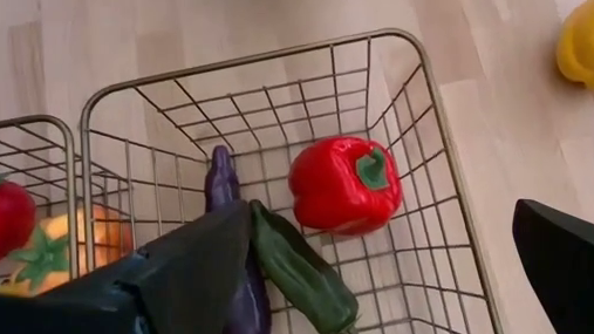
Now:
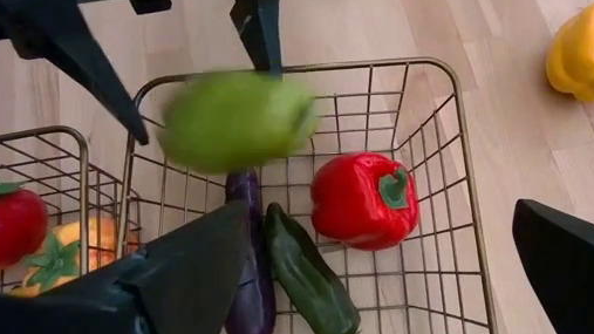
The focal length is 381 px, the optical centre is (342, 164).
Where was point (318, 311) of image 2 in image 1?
[314, 303]
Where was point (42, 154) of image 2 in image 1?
[25, 144]
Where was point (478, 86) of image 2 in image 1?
[484, 72]
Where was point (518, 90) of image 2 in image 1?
[525, 78]
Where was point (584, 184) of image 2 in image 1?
[590, 176]
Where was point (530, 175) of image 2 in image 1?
[535, 166]
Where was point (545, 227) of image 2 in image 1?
on the gripper
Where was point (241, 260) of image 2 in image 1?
on the gripper
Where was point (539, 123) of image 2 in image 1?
[546, 113]
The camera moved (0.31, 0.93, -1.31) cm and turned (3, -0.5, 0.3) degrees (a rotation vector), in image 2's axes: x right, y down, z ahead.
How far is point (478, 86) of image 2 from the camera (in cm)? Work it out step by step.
Same point in image 1: (484, 72)
Lens distortion: small
Corrected for the turn = (484, 72) rotated by (-3, 0.5, -0.3) degrees = (486, 92)
Shift in x = 486 - 478 = 8 px, too small to triangulate
Estimated depth ≈ 38.3 cm
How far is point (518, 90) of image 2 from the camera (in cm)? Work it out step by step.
Same point in image 1: (525, 78)
Lens distortion: small
Corrected for the turn = (525, 78) rotated by (-3, 0.5, -0.3) degrees = (527, 97)
Shift in x = 527 - 518 = 9 px, too small to triangulate
Estimated depth ≈ 37.9 cm
